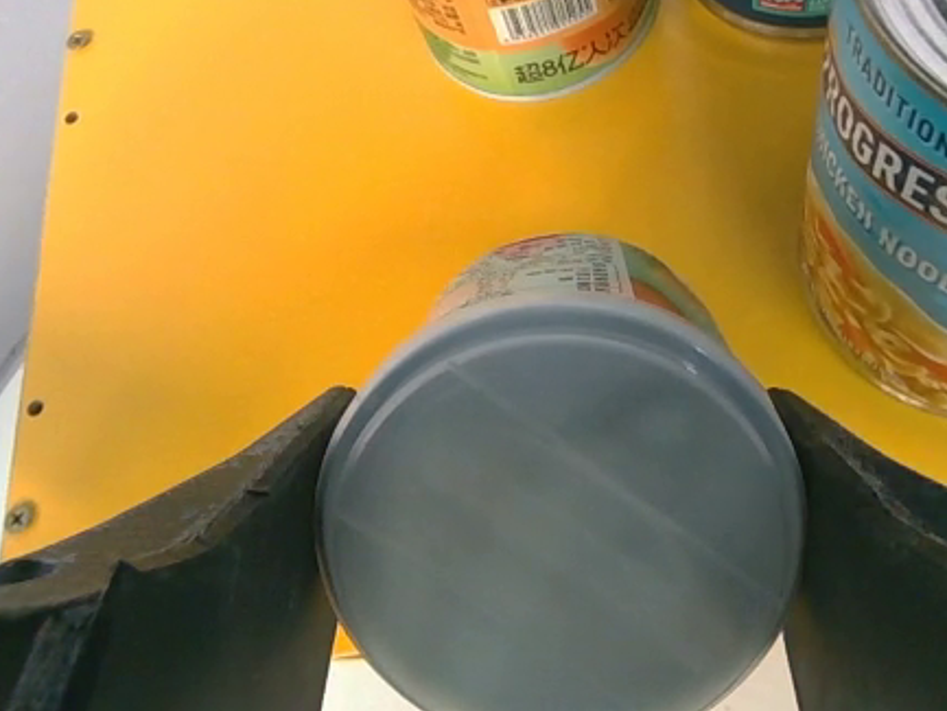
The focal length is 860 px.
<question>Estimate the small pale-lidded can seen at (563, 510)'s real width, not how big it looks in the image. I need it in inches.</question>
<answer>2.6 inches</answer>
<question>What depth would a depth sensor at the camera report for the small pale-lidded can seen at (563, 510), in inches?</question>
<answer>4.3 inches</answer>
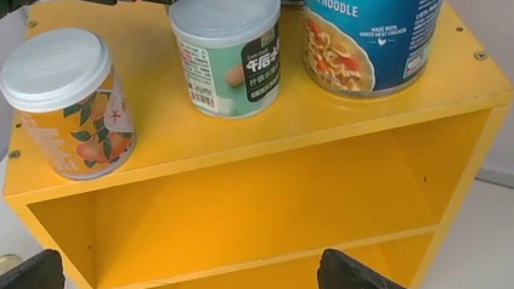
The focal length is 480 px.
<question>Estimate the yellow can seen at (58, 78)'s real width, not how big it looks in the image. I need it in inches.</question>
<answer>2.4 inches</answer>
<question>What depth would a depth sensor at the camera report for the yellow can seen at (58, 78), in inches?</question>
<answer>10.4 inches</answer>
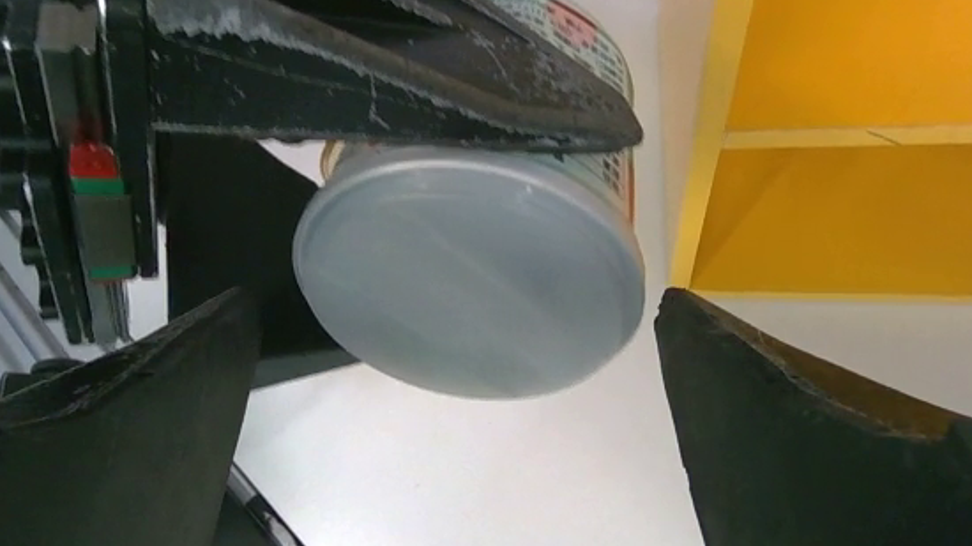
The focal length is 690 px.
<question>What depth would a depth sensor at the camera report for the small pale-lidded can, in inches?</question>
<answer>5.0 inches</answer>
